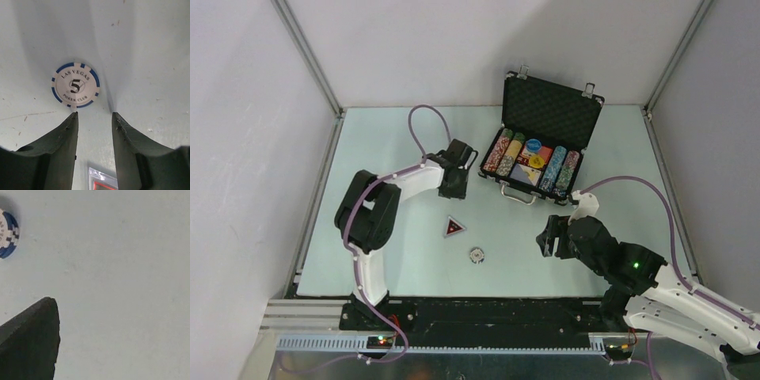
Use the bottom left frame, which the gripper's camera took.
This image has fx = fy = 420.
Tell me how far into the scene the surface at 113,307 sits, measured from the camera. I need it in centimeters. Reply in plain English. Answer: The distance from the camera to the surface at 113,307 comes out to 30.9 cm.
What is the distance between the camera and the surface at 104,204 (centimeters)? Reply in plain English. Answer: The distance from the camera to the surface at 104,204 is 31.0 cm.
How far away from the viewer does the surface at 141,309 sit (centimeters)? Reply in plain English. Answer: The range from the camera to the surface at 141,309 is 30.0 cm.
Estimate depth: the surface at 147,202. I need it in centimeters. Reply in plain English. Answer: From the lens, the surface at 147,202 is about 29.6 cm away.
The surface at 159,294 is how far from the camera (centimeters)? Reply in plain English. Answer: The range from the camera to the surface at 159,294 is 29.4 cm.
